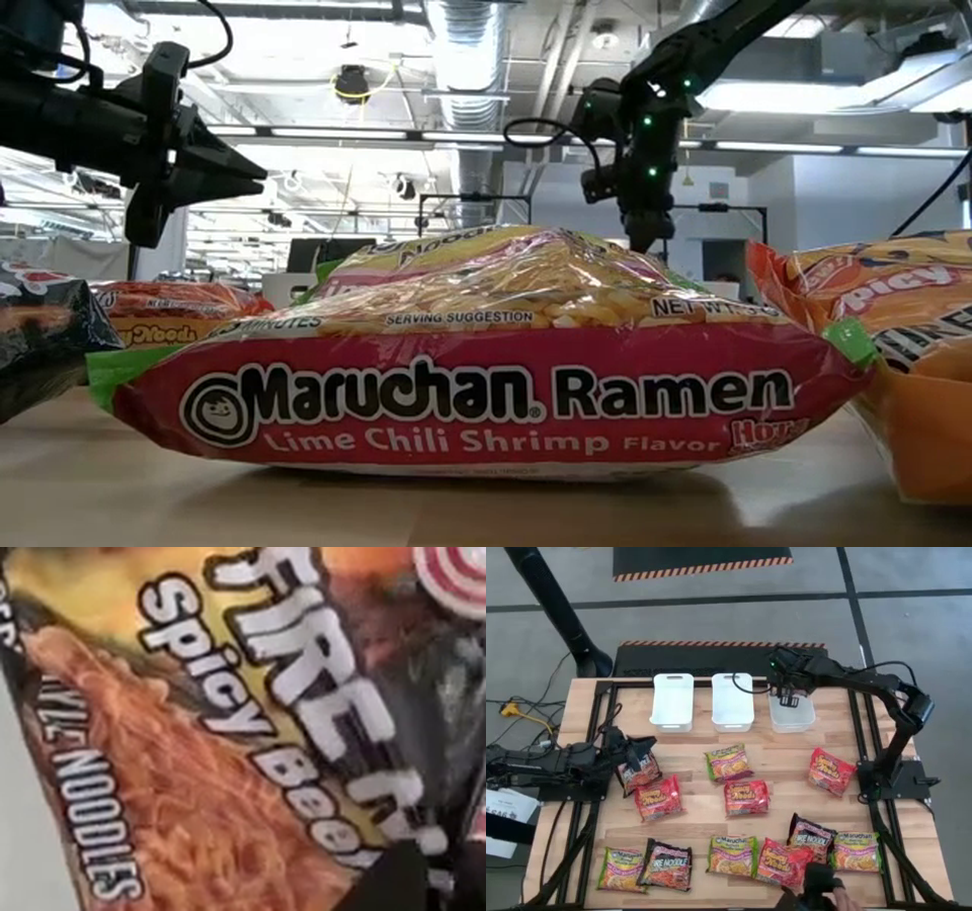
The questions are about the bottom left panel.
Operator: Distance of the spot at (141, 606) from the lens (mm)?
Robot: 112
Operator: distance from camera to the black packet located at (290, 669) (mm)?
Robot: 106
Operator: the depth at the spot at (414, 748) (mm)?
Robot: 102
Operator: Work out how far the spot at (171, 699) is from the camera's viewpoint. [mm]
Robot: 112
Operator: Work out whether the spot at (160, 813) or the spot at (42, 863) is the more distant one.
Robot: spot at (42, 863)
